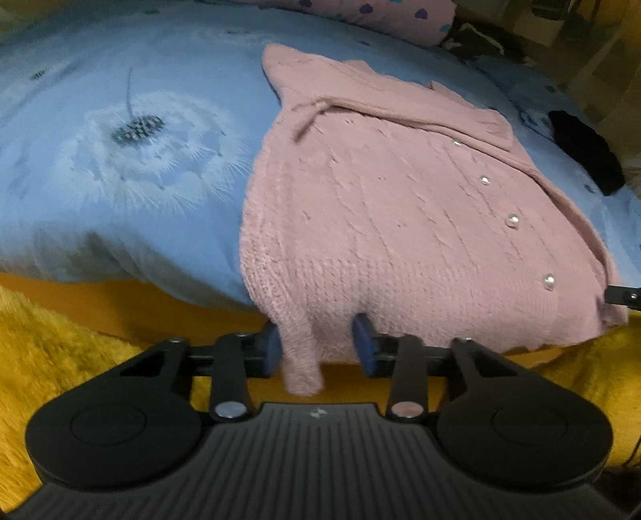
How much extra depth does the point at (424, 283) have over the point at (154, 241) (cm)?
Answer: about 2.9 cm
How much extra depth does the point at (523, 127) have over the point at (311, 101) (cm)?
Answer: about 29.9 cm
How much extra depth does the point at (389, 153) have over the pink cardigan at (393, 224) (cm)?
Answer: about 7.0 cm
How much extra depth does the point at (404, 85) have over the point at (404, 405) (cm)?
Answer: about 32.6 cm
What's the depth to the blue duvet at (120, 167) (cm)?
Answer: about 15.3 cm
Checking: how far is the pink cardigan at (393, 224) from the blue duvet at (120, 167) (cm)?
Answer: about 18.2 cm
